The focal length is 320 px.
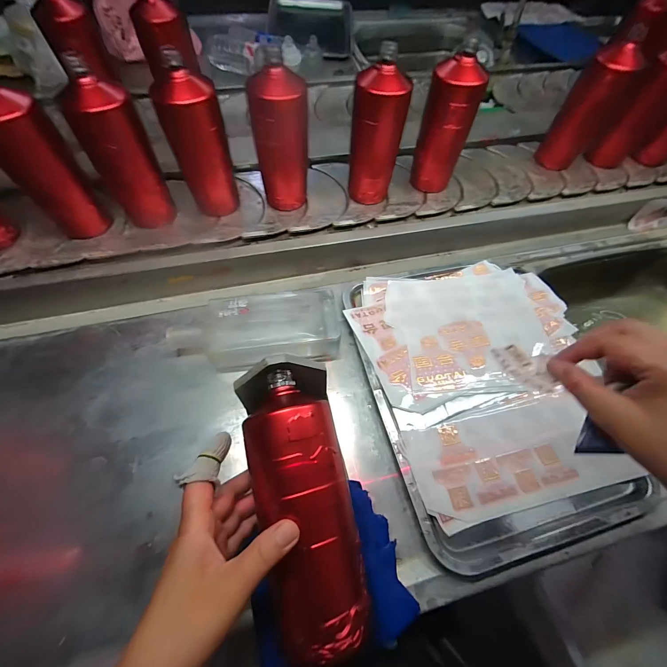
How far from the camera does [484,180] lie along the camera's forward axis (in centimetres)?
63.2

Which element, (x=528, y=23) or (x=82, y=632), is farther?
(x=528, y=23)

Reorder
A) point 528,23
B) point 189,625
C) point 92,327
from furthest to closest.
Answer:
1. point 528,23
2. point 92,327
3. point 189,625

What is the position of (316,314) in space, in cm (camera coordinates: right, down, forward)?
(-2.2, -2.6, 43.0)

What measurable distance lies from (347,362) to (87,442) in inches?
12.89

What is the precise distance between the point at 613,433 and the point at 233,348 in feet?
1.245

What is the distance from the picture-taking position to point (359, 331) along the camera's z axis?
1.475ft

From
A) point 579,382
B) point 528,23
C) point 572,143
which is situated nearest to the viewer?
point 579,382

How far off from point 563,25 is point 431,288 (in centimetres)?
125.8

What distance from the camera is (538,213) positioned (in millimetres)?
583

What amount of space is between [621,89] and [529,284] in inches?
15.57

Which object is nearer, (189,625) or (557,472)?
(189,625)

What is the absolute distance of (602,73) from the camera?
20.63 inches

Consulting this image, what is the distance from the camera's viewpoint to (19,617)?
11.63 inches

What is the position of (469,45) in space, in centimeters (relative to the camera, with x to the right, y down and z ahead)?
(19.3, -40.7, 45.1)

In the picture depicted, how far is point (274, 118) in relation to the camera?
45.2 cm

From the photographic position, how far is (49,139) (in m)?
0.424

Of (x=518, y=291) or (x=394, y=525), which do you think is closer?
(x=394, y=525)

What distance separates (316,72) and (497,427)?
88.1 centimetres

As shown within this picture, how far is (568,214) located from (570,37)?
3.328 feet

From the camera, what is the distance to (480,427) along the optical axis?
40.6 cm

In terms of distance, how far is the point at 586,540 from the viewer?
0.332 metres

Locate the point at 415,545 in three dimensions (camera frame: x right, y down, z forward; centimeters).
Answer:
(8.6, 22.1, 33.2)
